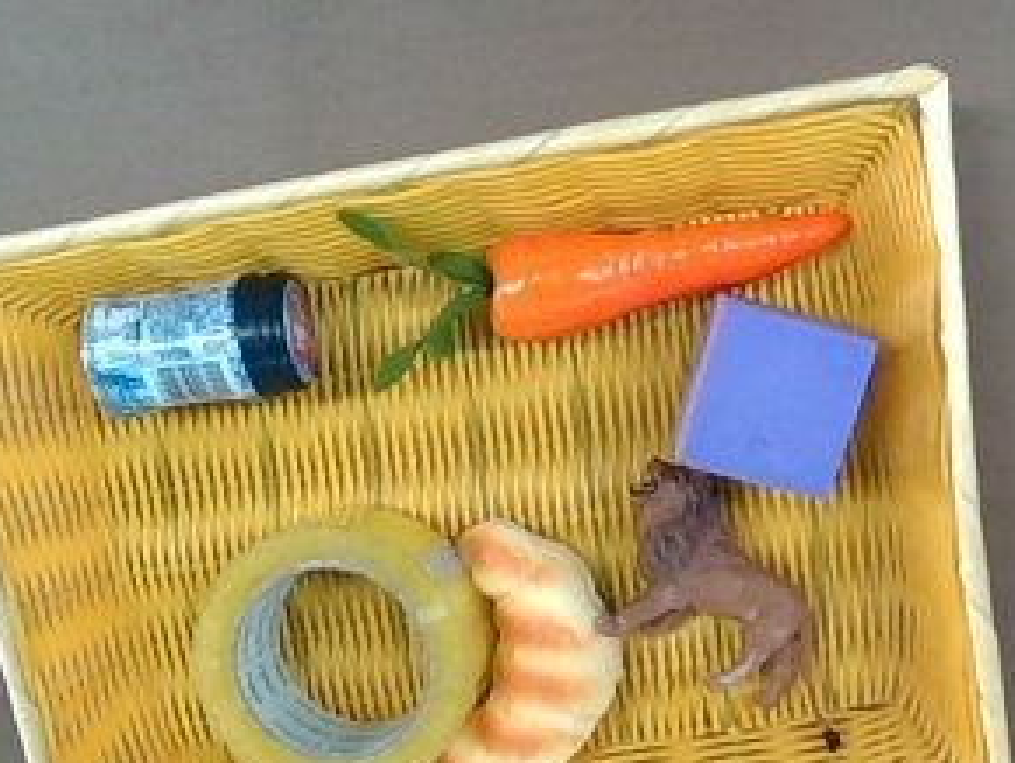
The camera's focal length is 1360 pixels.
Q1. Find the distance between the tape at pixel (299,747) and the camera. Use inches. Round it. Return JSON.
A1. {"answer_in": 22}

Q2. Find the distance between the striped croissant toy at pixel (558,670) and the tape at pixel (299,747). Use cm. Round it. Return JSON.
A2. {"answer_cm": 11}

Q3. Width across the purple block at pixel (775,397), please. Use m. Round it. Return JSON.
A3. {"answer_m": 0.06}

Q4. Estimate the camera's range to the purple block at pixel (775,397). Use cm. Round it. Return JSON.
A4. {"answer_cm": 50}

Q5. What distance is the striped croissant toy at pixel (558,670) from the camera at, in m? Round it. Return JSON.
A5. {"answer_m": 0.55}

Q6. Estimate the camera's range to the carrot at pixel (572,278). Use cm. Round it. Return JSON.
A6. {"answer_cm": 52}

